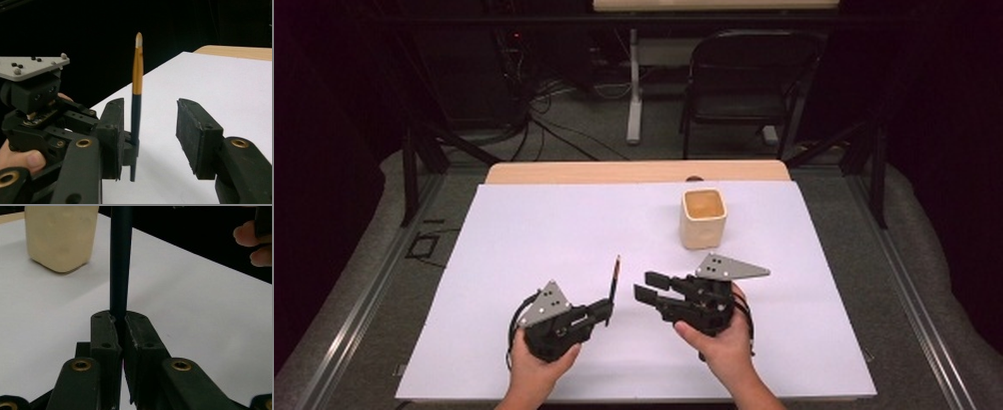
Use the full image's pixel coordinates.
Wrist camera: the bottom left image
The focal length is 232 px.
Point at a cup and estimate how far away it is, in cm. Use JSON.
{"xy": [60, 235], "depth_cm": 30.0}
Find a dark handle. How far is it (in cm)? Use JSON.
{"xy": [120, 267], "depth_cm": 8.4}
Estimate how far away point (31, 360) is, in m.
0.227
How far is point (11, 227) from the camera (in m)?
0.440
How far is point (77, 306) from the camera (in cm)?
29.8
